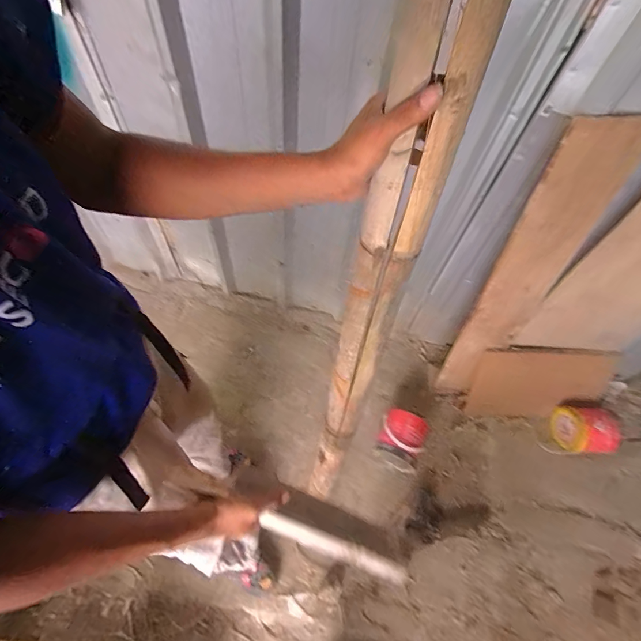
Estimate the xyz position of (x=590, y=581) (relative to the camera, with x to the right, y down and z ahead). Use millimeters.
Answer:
(822, 795, 1111)

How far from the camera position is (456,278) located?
118.4cm

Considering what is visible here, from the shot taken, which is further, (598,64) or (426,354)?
(426,354)

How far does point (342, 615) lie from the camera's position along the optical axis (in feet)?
3.501

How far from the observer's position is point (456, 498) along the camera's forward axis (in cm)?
122.5

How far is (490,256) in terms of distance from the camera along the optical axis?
105.6cm

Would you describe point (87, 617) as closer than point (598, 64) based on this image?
No

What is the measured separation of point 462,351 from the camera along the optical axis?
1.211 m

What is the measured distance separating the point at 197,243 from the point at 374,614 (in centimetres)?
132.8

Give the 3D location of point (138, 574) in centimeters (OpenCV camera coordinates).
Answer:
(-54.0, 75.4, 108.4)

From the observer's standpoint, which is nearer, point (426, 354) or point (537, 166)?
point (537, 166)

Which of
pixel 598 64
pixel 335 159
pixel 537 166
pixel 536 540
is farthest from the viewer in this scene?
pixel 536 540

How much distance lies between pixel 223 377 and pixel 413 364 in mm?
747

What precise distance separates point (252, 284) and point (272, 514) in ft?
3.508

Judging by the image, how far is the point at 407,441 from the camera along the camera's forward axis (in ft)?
3.873

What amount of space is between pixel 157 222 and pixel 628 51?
1.297m

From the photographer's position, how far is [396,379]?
1.421 meters

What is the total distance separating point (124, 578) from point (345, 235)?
120.2cm

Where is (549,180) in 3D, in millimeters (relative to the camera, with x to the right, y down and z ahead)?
(489, -298, 779)

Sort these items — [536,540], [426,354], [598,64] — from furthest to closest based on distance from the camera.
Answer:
[426,354], [536,540], [598,64]

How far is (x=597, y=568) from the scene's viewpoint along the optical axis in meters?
1.134

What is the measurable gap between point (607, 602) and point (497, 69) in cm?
147.8

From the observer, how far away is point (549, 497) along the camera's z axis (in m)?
1.240
